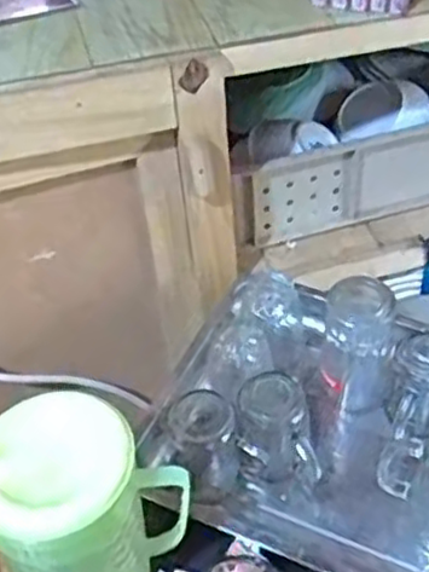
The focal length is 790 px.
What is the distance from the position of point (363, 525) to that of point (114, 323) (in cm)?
40.6

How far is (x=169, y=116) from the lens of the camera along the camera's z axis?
2.572 ft

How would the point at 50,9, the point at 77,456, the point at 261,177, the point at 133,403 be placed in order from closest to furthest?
the point at 77,456 → the point at 50,9 → the point at 261,177 → the point at 133,403

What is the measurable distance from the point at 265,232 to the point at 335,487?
36.5 cm

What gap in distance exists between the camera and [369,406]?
2.685ft

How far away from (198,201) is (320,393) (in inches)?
9.81

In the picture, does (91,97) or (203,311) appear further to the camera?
(203,311)

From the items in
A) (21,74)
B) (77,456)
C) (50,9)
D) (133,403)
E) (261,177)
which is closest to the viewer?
(77,456)

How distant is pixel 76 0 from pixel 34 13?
0.159 feet

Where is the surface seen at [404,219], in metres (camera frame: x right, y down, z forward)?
(0.253, -0.088, 1.031)

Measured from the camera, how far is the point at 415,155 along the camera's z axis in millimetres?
1004

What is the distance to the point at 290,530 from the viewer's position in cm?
72.9

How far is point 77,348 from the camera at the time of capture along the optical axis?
100.2 cm

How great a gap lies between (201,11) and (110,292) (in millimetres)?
351

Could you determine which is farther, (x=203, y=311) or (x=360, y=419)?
(x=203, y=311)

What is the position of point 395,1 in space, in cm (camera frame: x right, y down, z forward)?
(18.7, -29.3, 77.6)

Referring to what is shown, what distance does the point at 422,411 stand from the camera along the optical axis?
2.512ft

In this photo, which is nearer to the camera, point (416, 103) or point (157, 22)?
point (157, 22)

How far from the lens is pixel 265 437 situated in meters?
0.729

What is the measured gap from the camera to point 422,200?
1.052m

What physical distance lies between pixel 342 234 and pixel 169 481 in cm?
51.7

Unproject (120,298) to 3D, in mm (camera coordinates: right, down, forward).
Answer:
(-114, 13, 977)

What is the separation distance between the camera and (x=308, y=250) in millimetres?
1022
